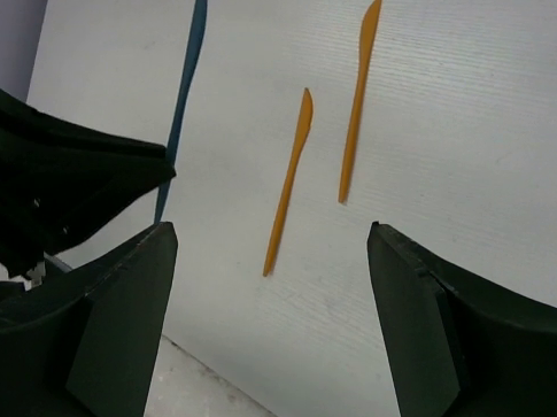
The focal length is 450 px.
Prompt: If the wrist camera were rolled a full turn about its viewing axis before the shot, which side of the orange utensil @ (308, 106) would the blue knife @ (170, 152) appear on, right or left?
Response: left

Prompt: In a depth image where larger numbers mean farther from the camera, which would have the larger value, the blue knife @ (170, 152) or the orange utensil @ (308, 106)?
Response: the orange utensil

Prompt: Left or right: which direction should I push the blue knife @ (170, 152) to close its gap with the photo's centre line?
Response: right

